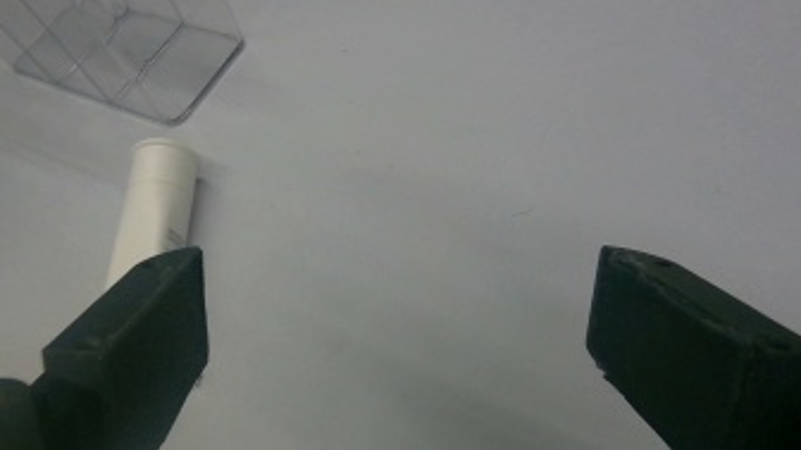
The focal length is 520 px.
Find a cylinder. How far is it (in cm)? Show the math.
Position in the image: (153, 205)
Edge pixels: (123, 210), (188, 224)
Apparent span = √((188 − 123)² + (224 − 210)²) = 66 px
Actual span ≈ 2.3 cm
Depth = focal length × actual span ÷ apparent span = 520 × 2.3 ÷ 66 = 18.1 cm
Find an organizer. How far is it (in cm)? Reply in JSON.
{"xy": [101, 39], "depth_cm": 19.2}
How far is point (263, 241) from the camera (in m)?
0.192
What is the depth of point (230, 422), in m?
0.162
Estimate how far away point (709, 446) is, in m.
0.069
